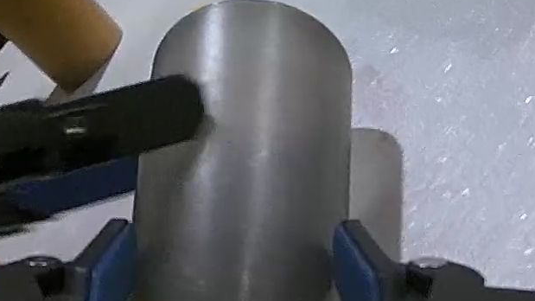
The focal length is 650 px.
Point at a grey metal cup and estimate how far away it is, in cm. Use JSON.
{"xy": [237, 211], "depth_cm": 13.1}
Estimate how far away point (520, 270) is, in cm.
15.7
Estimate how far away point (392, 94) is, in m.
0.246
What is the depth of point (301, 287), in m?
0.126
